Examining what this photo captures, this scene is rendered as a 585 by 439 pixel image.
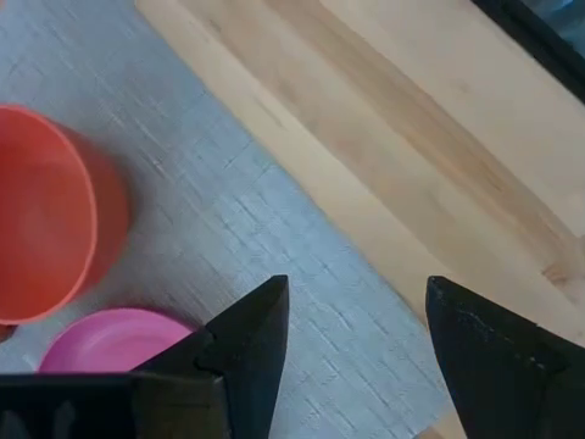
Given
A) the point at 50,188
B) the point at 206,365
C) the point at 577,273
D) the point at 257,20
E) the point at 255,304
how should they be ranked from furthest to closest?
1. the point at 50,188
2. the point at 257,20
3. the point at 577,273
4. the point at 255,304
5. the point at 206,365

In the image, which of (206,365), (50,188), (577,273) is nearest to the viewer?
(206,365)

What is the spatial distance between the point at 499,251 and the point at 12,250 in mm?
373

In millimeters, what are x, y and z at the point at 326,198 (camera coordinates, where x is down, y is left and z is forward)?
(-16, -26, 297)

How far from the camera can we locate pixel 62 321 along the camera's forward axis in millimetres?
369

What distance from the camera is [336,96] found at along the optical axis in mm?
290

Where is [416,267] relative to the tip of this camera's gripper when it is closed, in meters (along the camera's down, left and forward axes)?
(0.015, -0.072, 0.175)

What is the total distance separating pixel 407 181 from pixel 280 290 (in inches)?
8.27

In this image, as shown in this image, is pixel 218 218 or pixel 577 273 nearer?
pixel 577 273

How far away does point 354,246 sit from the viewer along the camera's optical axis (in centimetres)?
29.4

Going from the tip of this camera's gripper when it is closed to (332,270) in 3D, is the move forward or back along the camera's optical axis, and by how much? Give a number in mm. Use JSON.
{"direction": "forward", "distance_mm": 191}

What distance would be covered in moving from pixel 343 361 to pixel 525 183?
0.612 feet

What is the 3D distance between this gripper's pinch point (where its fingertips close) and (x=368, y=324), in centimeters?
20.0

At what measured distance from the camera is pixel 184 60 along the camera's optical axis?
0.32m

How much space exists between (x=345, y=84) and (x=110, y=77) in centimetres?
19.5

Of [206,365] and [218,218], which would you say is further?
[218,218]

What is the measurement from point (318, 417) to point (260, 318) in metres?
0.27

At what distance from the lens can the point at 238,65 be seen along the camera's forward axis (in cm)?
30.8

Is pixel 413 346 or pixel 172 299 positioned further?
pixel 172 299

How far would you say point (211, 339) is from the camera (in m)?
0.07

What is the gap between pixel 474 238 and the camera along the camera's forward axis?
27.1 cm

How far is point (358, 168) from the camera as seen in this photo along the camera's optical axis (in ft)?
0.95

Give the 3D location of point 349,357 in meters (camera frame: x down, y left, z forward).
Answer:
(0.107, -0.044, 0.300)

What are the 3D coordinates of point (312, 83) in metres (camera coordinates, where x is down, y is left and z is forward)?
(-0.101, -0.015, 0.294)

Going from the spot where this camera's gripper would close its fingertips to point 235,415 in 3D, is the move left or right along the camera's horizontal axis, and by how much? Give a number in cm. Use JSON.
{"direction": "left", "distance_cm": 2.8}

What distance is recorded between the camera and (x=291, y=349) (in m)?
0.31

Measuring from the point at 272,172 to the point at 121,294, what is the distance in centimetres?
16.9
